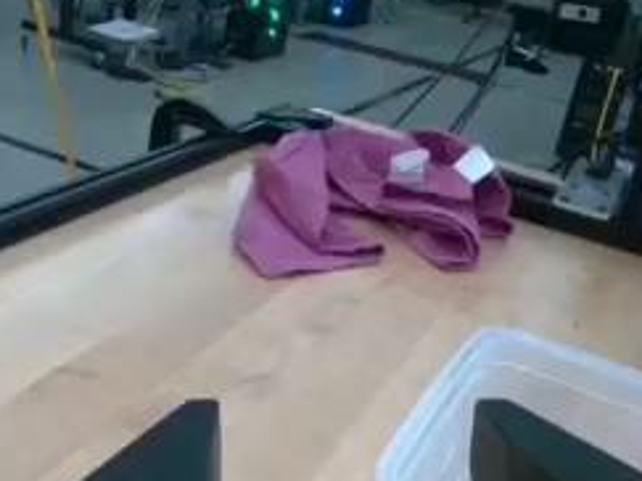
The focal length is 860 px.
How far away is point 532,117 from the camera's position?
3563 mm

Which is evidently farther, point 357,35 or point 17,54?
point 357,35

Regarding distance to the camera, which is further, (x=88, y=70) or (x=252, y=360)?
(x=88, y=70)

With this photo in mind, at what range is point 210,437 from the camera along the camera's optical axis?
0.301ft

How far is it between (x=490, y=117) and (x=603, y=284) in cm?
293.5

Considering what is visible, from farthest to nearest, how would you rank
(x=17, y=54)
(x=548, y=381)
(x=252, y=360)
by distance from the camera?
1. (x=17, y=54)
2. (x=252, y=360)
3. (x=548, y=381)

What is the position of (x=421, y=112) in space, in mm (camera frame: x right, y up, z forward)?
(460, 590, 4068)

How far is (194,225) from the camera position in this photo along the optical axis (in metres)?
0.609

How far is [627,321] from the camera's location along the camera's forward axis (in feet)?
1.955

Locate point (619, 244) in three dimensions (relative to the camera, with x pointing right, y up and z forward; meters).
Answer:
(0.249, -0.004, 0.732)

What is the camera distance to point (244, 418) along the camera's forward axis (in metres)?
0.404

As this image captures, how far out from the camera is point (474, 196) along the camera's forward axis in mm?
701

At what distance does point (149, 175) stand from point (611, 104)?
0.384 meters

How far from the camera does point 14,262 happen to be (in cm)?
50.5

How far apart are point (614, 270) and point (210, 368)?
37.8cm

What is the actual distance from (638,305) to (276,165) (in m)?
0.283

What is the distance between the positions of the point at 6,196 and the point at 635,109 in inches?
89.06

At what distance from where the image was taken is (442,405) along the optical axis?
1.191 feet

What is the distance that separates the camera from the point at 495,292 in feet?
1.979

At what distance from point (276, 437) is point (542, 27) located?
0.354 metres

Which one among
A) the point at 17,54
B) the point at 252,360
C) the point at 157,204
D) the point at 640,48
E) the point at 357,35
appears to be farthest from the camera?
the point at 357,35

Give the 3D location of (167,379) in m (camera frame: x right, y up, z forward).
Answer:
(-0.077, -0.070, 0.423)

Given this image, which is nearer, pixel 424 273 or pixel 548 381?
pixel 548 381
